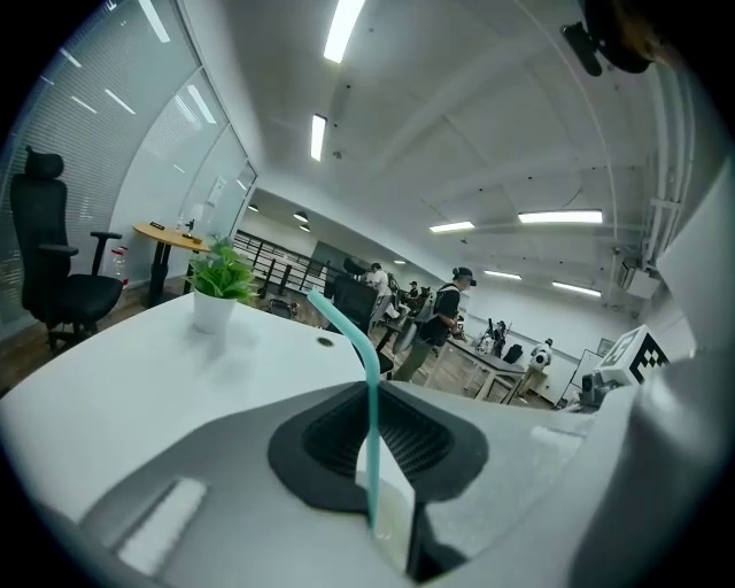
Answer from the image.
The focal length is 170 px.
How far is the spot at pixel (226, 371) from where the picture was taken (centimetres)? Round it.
25cm
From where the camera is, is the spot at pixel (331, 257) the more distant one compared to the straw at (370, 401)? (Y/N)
Y
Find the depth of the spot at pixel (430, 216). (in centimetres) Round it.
432cm
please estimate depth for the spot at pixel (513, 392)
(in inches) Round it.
75in
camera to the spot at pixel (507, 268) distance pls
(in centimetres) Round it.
459cm
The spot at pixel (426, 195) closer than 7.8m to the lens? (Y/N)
Y
